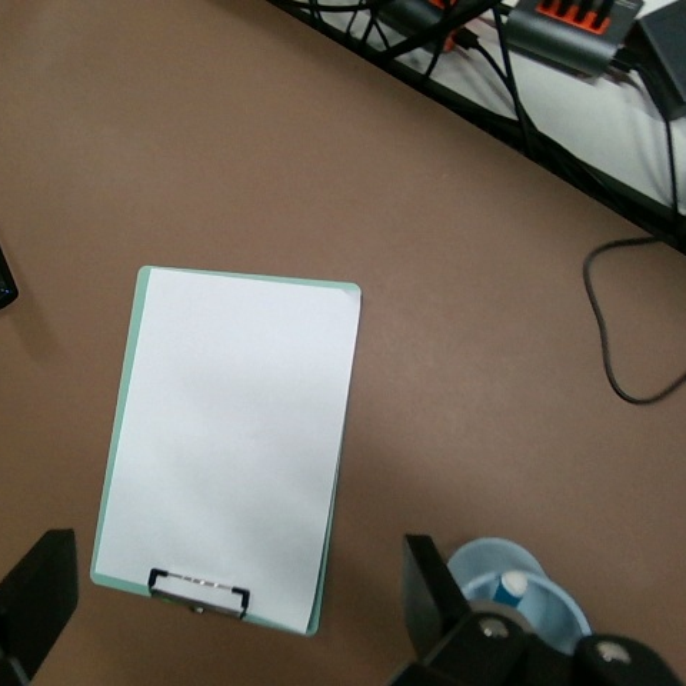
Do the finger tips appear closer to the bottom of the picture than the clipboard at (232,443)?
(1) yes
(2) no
(1)
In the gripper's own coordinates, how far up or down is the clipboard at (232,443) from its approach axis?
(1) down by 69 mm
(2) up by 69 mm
(1)
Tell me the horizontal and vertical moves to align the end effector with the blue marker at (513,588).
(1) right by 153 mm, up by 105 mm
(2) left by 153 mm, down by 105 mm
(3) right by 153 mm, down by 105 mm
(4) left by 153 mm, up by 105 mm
(3)
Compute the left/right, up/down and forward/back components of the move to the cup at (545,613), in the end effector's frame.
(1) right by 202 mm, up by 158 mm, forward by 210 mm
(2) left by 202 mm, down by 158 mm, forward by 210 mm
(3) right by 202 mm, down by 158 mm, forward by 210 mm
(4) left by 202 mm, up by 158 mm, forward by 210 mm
(3)
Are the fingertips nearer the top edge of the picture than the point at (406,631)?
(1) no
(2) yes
(2)
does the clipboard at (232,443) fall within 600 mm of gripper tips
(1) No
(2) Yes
(2)
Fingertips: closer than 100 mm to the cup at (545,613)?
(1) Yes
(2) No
(2)
